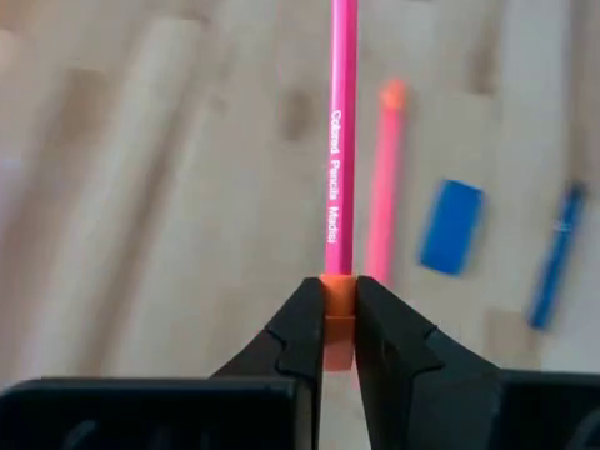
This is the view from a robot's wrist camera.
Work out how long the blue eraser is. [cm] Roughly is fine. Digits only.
5
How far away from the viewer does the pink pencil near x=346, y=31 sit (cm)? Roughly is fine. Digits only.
11
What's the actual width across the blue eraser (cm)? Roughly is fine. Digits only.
2
